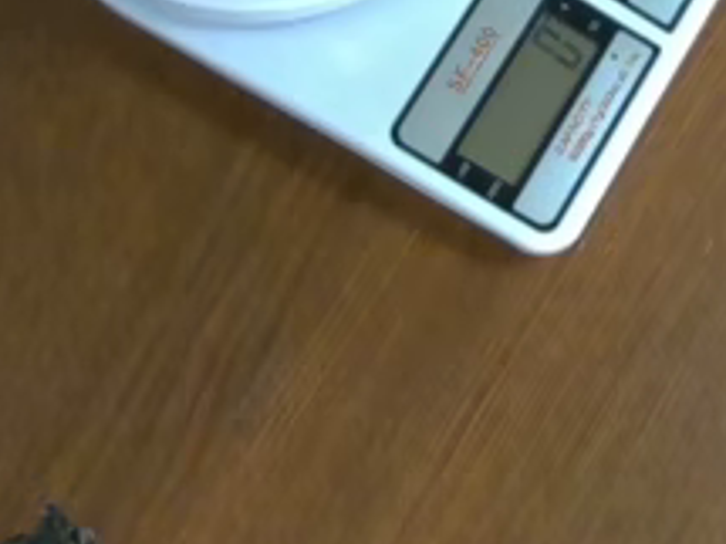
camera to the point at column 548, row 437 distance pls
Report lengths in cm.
32.4 centimeters

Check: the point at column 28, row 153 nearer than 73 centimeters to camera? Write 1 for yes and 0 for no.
1

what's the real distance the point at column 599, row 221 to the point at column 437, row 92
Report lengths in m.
0.063 meters

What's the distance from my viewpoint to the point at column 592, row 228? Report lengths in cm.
33.2 centimeters

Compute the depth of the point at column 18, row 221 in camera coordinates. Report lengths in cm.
36.1 centimeters

